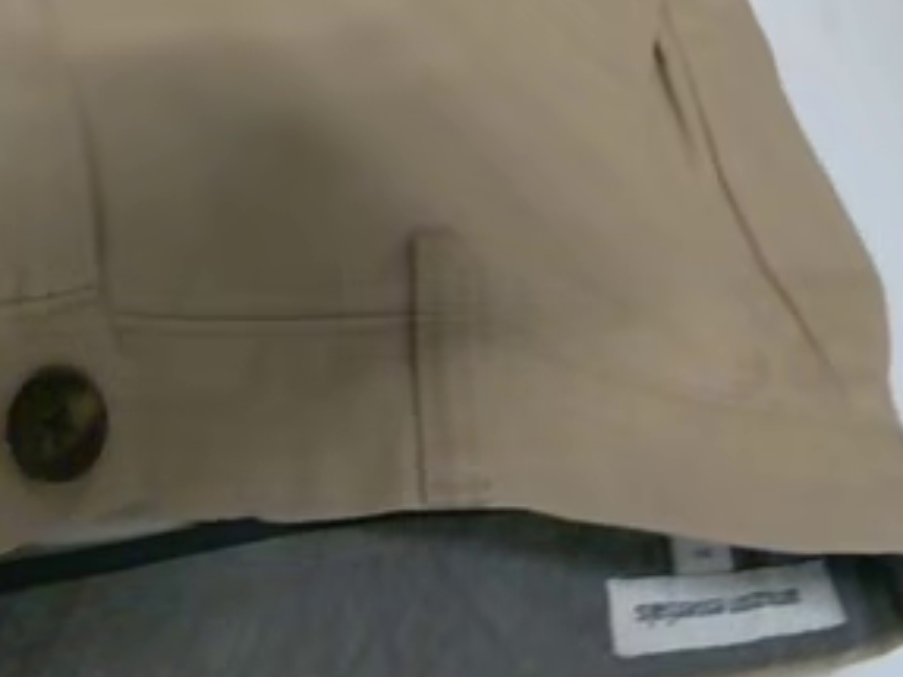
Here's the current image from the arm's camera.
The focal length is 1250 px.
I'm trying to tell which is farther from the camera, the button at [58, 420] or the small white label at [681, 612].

the small white label

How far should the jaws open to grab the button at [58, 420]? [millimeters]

18 millimeters

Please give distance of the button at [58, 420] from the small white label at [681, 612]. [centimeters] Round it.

16 centimeters

